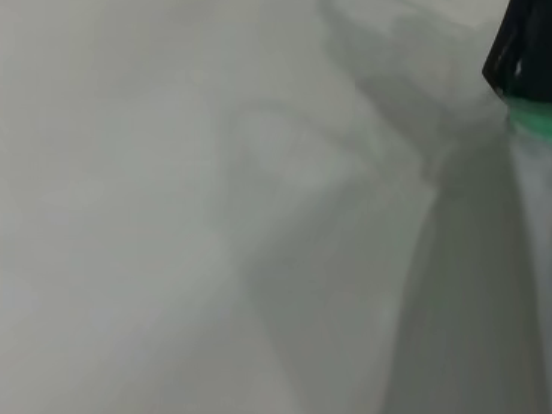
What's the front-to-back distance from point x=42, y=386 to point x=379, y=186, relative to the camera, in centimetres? Roughly 4.8 cm.
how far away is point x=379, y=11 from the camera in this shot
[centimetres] Roughly 34.0 cm.
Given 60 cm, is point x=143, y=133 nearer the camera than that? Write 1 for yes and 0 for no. 1
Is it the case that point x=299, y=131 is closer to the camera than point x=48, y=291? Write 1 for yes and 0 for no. 0
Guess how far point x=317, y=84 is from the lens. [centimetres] Roughly 31.9 cm.
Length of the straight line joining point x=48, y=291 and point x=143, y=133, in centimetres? Roughly 7.0 cm.
